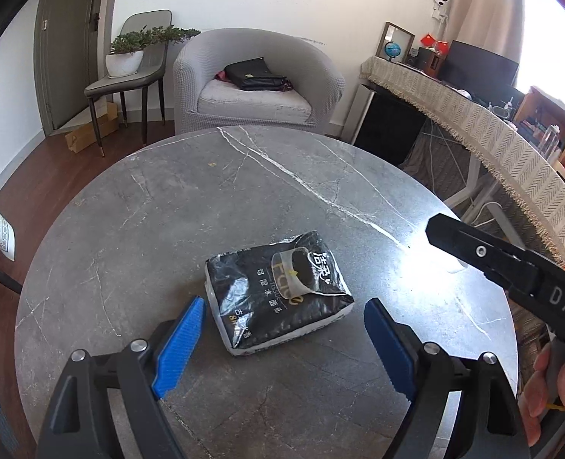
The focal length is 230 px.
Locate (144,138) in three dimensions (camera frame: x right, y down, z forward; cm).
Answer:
(-72.5, -48.5, 99.7)

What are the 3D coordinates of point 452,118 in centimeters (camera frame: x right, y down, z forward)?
(68.4, -45.5, 66.9)

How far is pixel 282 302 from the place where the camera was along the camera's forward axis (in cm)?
11.6

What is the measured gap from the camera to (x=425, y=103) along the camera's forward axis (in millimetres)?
806

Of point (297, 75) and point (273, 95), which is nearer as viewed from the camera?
point (273, 95)

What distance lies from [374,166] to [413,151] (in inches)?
57.36

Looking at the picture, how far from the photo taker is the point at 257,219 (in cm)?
18.0

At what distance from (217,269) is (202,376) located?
0.06 metres

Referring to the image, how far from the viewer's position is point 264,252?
5.20 inches

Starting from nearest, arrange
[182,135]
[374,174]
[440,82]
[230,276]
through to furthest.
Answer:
[230,276], [182,135], [374,174], [440,82]

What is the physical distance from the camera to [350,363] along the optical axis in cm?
11.7

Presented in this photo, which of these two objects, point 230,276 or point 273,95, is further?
point 273,95

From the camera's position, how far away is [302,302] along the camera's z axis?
117mm

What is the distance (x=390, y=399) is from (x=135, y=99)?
1.83m

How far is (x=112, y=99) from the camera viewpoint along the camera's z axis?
3.689 feet

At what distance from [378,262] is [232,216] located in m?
0.12

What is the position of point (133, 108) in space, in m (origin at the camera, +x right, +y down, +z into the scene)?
(-1.047, -0.859, 1.222)

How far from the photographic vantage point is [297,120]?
917mm

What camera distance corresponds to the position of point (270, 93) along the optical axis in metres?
0.93

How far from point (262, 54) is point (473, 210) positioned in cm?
139.0

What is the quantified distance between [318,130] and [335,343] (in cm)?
100.2

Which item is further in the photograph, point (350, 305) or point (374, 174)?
point (374, 174)

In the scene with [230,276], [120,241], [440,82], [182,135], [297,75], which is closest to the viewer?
[230,276]
